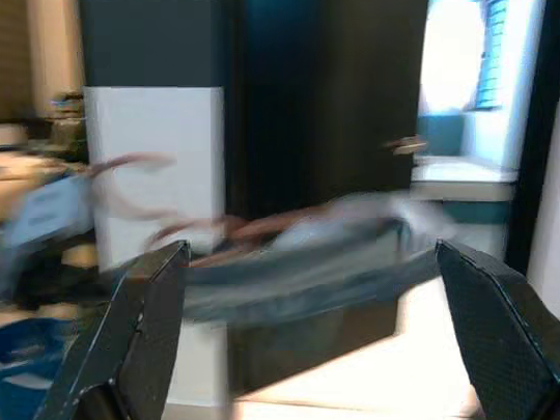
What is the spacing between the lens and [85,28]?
955mm

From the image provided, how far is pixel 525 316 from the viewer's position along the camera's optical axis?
0.255 ft

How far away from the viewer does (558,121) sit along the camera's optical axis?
926 mm

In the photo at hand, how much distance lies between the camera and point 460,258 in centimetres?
9.8

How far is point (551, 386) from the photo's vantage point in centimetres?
6.8

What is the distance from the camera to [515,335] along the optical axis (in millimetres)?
77

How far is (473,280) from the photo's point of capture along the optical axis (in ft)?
0.304

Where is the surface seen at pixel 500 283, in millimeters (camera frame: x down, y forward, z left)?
(15, 85, -45)

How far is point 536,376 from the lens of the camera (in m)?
0.070

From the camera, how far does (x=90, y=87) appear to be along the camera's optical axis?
3.217 ft
